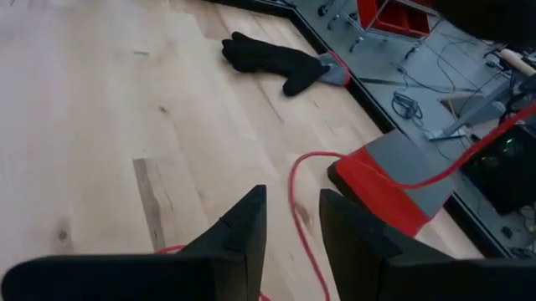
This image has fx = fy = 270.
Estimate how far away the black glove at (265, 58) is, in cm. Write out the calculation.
Physical size ≈ 14.4 cm
Opposite edges: (226, 39), (313, 82)
Size in the image = √((313 - 226)² + (82 - 39)²) = 97 px
Depth = focal length × physical size / size in the image = 270 × 14.4 / 97 = 40.1 cm
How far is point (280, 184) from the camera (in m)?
0.28
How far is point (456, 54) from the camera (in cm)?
452.5
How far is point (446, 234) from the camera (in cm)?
33.2
